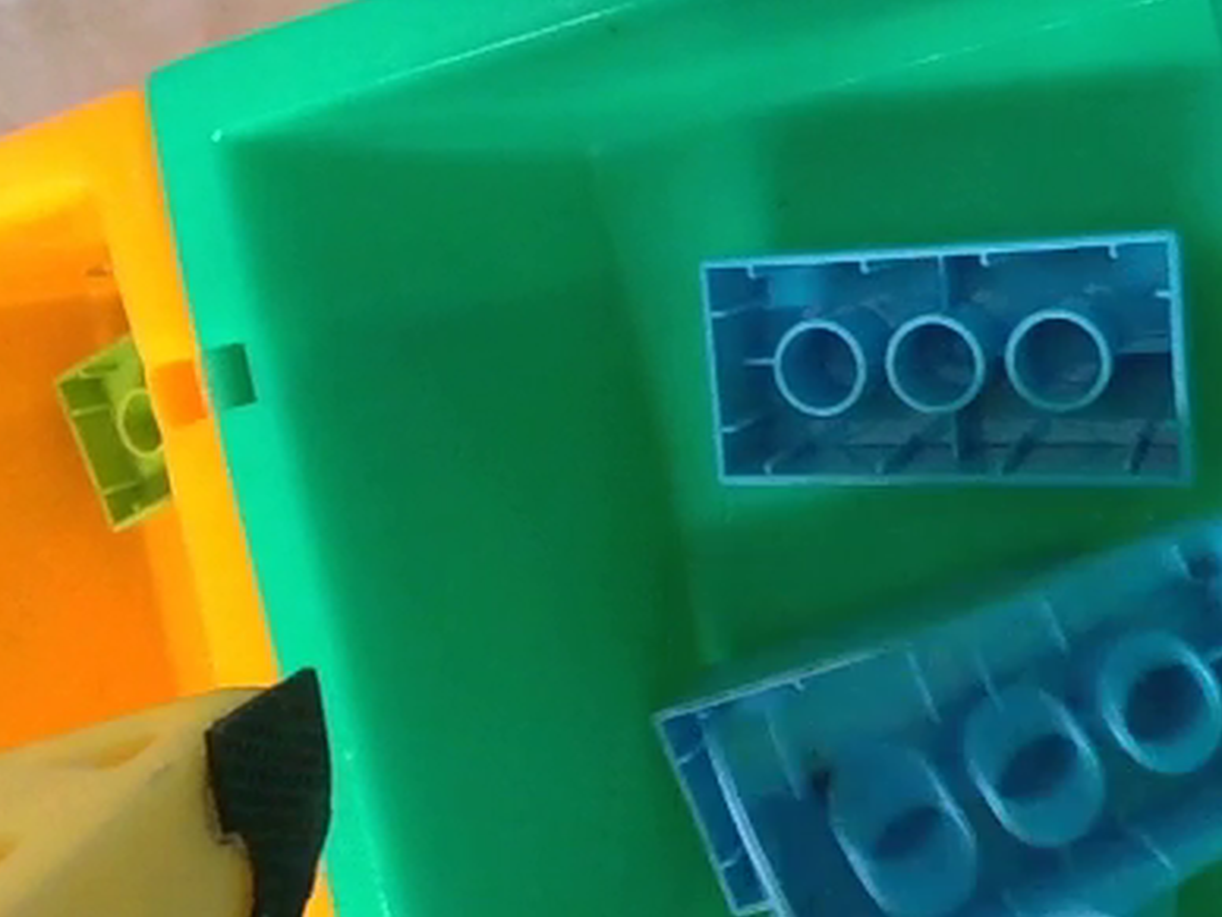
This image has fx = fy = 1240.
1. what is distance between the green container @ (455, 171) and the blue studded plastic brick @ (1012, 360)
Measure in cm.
approx. 8 cm
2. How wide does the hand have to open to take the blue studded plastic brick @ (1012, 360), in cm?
approx. 3 cm
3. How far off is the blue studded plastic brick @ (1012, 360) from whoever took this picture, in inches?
approx. 6 in
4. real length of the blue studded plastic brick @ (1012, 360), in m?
approx. 0.06 m
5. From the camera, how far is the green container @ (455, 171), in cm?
approx. 17 cm
